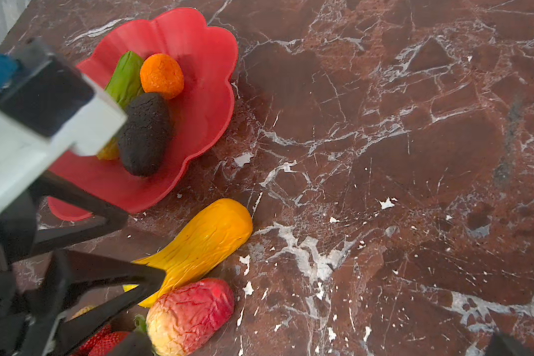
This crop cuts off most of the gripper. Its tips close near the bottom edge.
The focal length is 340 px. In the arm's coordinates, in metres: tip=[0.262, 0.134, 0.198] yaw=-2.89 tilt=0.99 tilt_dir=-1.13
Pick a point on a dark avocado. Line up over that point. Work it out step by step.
Dark avocado: pixel (145, 133)
Going straight down, the gripper lands at: (380, 349)
Offset right in the picture ≈ -0.220 m
Offset up in the picture ≈ 0.188 m
Picture right, in the arm's axes = (cos(yaw), sin(yaw)) = (cos(-2.89), sin(-2.89)) = (-0.969, -0.249)
Picture up, in the arm's axes = (-sin(yaw), cos(yaw)) = (0.249, -0.969)
Move = offset right · picture right + offset up · picture up = -0.220 · (-0.969, -0.249) + 0.188 · (0.249, -0.969) = (0.260, -0.127) m
New position = tip + move = (0.262, 0.134) + (0.260, -0.127) = (0.522, 0.007) m
Distance to move = √(0.260² + (-0.127)²) = 0.289 m
Lined up before moving (within 0.02 m)? 0.289 ≥ 0.02, so no
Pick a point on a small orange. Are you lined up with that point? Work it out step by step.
Small orange: pixel (162, 76)
Going straight down, the gripper lands at: (380, 349)
Offset right in the picture ≈ -0.219 m
Offset up in the picture ≈ 0.261 m
Picture right, in the arm's axes = (cos(yaw), sin(yaw)) = (cos(-2.89), sin(-2.89)) = (-0.969, -0.249)
Picture up, in the arm's axes = (-sin(yaw), cos(yaw)) = (0.249, -0.969)
Move = offset right · picture right + offset up · picture up = -0.219 · (-0.969, -0.249) + 0.261 · (0.249, -0.969) = (0.277, -0.198) m
New position = tip + move = (0.262, 0.134) + (0.277, -0.198) = (0.539, -0.064) m
Distance to move = √(0.277² + (-0.198)²) = 0.340 m
Lined up (within 0.02 m)? 0.340 ≥ 0.02, so no
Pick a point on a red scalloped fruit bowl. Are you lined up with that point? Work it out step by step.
Red scalloped fruit bowl: pixel (179, 35)
Going straight down, the gripper lands at: (380, 349)
Offset right in the picture ≈ -0.212 m
Offset up in the picture ≈ 0.323 m
Picture right, in the arm's axes = (cos(yaw), sin(yaw)) = (cos(-2.89), sin(-2.89)) = (-0.969, -0.249)
Picture up, in the arm's axes = (-sin(yaw), cos(yaw)) = (0.249, -0.969)
Move = offset right · picture right + offset up · picture up = -0.212 · (-0.969, -0.249) + 0.323 · (0.249, -0.969) = (0.286, -0.260) m
New position = tip + move = (0.262, 0.134) + (0.286, -0.260) = (0.548, -0.126) m
Distance to move = √(0.286² + (-0.260)²) = 0.387 m
Lined up (within 0.02 m)? 0.387 ≥ 0.02, so no
